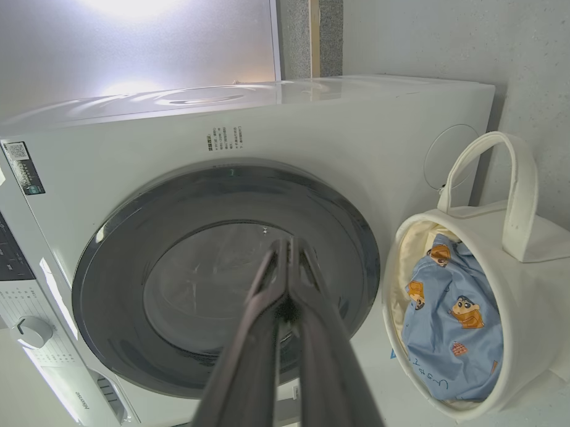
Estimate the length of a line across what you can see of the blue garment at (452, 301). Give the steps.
Physical span ≈ 22.2 cm
Edges: (452, 242), (452, 398)
Apparent span = 398 - 242 = 156 px
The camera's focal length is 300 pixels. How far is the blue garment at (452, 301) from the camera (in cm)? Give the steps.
Distance = focal length * physical span / apparent span = 300 * 22.2 / 156 = 42.7 cm
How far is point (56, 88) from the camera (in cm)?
113.3
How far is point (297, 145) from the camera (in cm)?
43.1
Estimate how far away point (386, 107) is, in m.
0.443
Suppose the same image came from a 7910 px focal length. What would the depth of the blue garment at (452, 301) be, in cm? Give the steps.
Distance = focal length * physical span / apparent span = 7910 * 22.2 / 156 = 1125.7 cm
